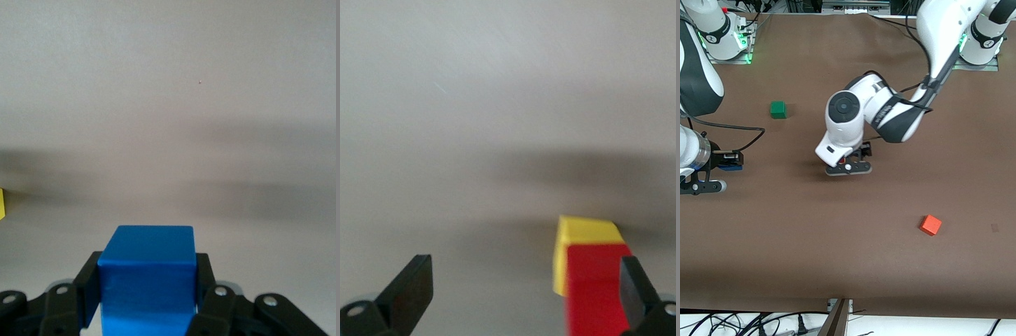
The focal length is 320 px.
Are the gripper and the red block at <595, 287> aligned to within 3.2 centimeters?
Answer:
nope
The yellow block at <587, 232> is on the left or the right of the end effector?
Answer:
For the yellow block at <587, 232>, it's right.
What is the projected distance from the fingertips to the yellow block at <587, 232> along the approach direction?
Answer:
Around 9.9 centimeters forward.
What's the forward offset of the red block at <595, 287> from the fingertips along the tool axis?
Answer:
That'd be 3.3 centimeters.
